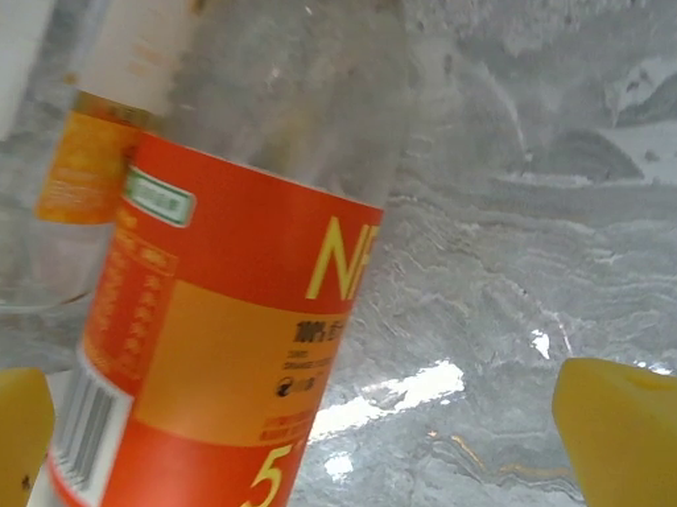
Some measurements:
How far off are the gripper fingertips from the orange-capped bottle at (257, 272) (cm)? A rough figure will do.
2
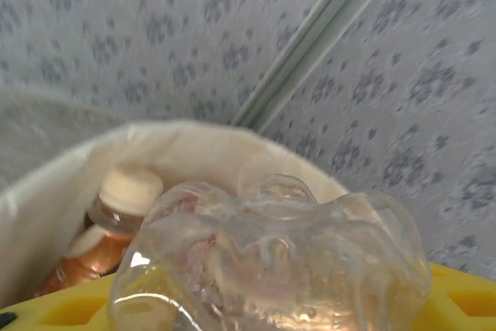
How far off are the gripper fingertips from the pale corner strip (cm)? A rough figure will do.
42
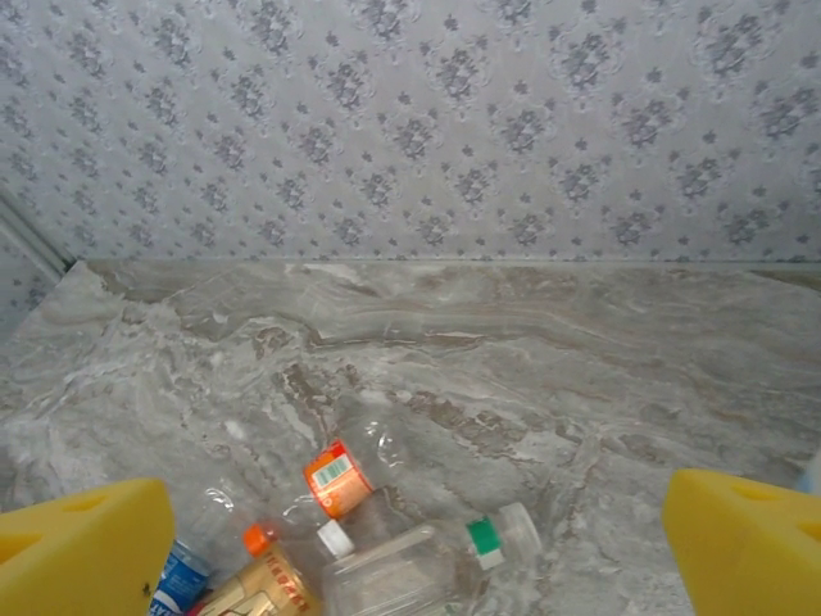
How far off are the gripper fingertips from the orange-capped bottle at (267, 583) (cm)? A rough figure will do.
33
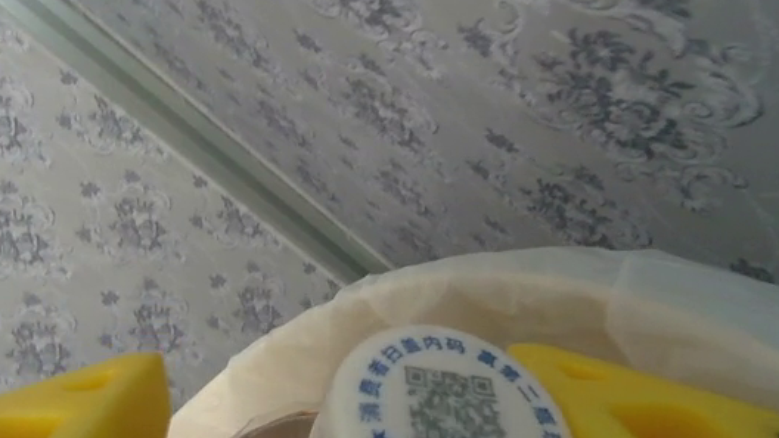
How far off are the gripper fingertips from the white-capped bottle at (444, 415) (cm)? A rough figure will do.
3
